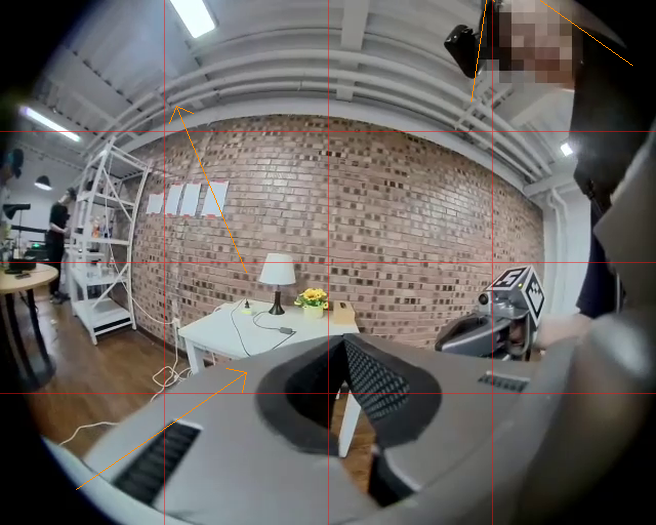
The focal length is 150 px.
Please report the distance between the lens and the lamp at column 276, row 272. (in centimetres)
Roughly 81.6 centimetres
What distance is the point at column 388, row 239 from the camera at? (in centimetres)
Roughly 111.2 centimetres
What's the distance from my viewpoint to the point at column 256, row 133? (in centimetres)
Roughly 104.7 centimetres
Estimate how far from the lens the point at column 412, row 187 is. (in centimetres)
Roughly 113.0 centimetres
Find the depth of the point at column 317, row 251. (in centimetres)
Roughly 107.7 centimetres
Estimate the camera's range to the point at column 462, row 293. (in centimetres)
Roughly 115.4 centimetres
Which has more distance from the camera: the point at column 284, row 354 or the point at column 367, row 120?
The point at column 367, row 120
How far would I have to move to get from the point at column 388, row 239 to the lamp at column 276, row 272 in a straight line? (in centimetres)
Roughly 80.6 centimetres
